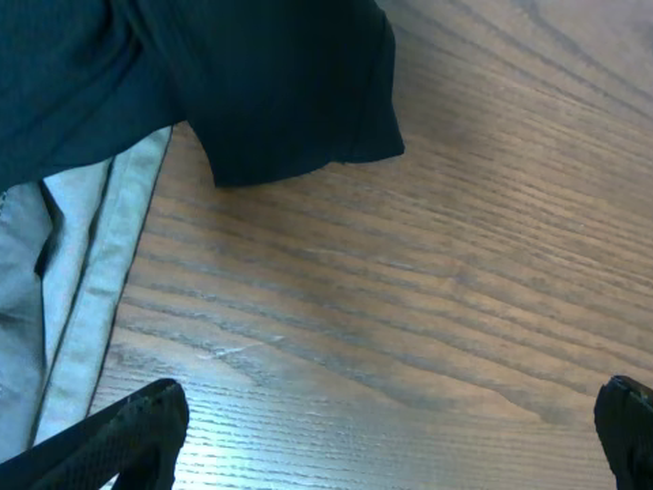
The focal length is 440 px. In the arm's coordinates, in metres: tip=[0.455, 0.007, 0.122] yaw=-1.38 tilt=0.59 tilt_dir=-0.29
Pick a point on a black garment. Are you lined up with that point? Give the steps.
Black garment: pixel (83, 72)
Where the gripper would land: (314, 329)
Gap right in the picture ~ -0.092 m
Gap up in the picture ~ 0.102 m
Picture right, in the arm's axes = (cos(yaw), sin(yaw)) = (cos(-1.38), sin(-1.38)) = (0.190, -0.982)
Picture up, in the arm's axes = (-sin(yaw), cos(yaw)) = (0.982, 0.190)
Move = gap right * picture right + gap up * picture up = -0.092 * (0.190, -0.982) + 0.102 * (0.982, 0.190) = (0.083, 0.110) m
Goal = tip + move = (0.455, 0.007) + (0.083, 0.110) = (0.538, 0.117) m
Length of the move = sqrt(0.083**2 + 0.110**2) = 0.138 m
Lined up (within 0.02 m)? 0.138 >= 0.02, so no
